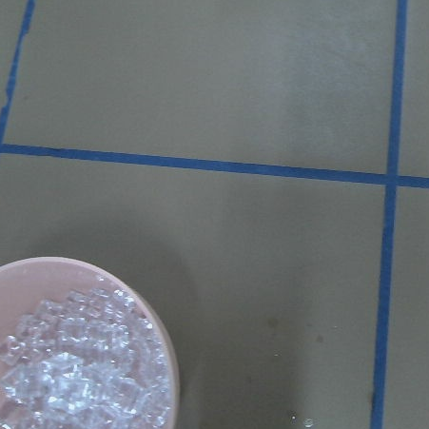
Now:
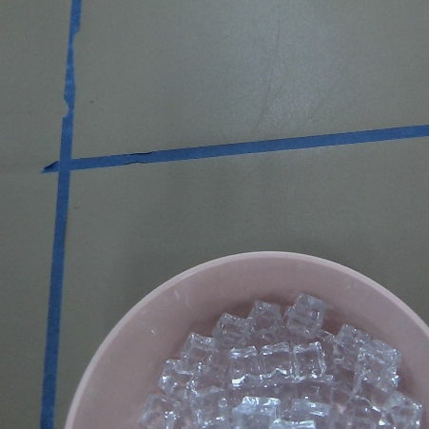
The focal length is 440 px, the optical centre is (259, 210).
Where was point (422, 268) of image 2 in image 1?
[240, 283]
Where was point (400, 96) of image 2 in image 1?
[267, 136]
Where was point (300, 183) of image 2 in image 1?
[167, 196]
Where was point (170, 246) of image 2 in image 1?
[59, 228]
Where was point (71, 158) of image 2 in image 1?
[2, 143]
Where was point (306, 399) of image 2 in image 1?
[107, 363]
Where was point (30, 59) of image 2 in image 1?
out of view
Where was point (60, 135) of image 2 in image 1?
out of view
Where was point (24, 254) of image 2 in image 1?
out of view
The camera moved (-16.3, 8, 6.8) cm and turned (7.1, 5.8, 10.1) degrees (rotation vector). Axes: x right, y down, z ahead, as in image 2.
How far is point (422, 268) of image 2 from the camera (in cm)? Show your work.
Match in image 1: (240, 283)
Lens distortion: small
With the camera's turn undone = (240, 283) rotated by (-7.1, -5.8, -10.1) degrees = (213, 347)
Shift in x = 213 − 422 = -209 px
Pixels from centre = 213 − 259 = -46 px
Depth = (focal length × move right − pixels from centre × move ahead) ÷ shift = (440 × (-16.3) − (-46) × 6.8) ÷ (-209) = (-7172 − (-312.8)) ÷ (-209) = -6859.2 ÷ (-209) = 32.8 cm
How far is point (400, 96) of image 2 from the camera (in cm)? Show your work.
Match in image 1: (267, 136)
Lens distortion: small
With the camera's turn undone = (267, 136) rotated by (-7.1, -5.8, -10.1) degrees = (214, 194)
Shift in x = 214 − 400 = -186 px
Pixels from centre = 214 − 259 = -45 px
Depth = (focal length × move right − pixels from centre × move ahead) ÷ shift = (440 × (-16.3) − (-45) × 6.8) ÷ (-186) = (-7172 − (-306)) ÷ (-186) = -6866 ÷ (-186) = 36.9 cm
